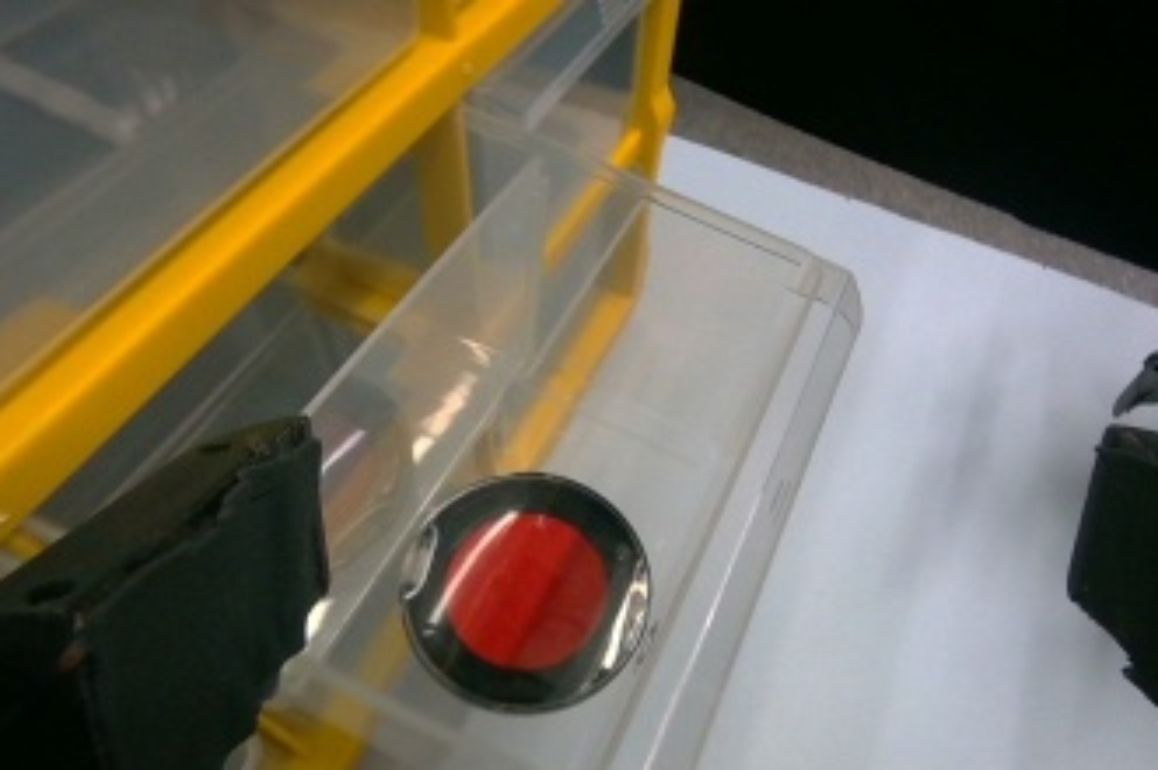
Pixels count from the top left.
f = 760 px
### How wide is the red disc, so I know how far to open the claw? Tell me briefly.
Side to side, the width of the red disc is about 3.8 centimeters.

